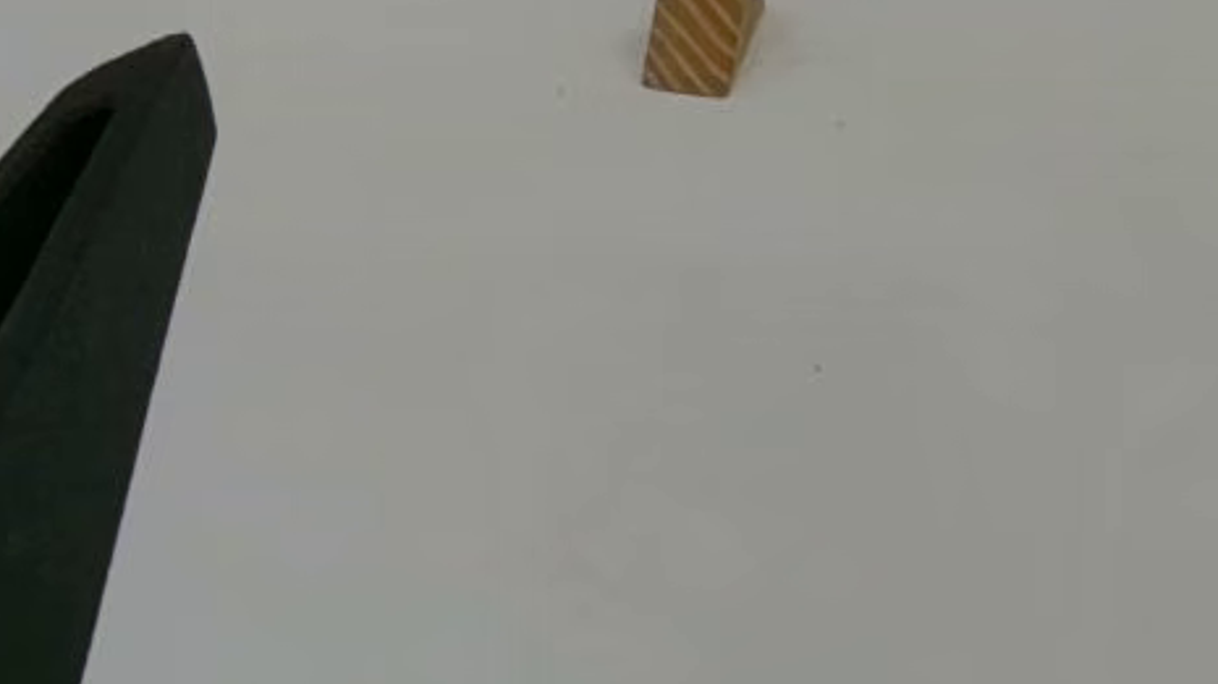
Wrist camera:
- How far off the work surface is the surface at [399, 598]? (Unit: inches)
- 0.0 in.
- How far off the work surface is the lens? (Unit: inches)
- 11.2 in.
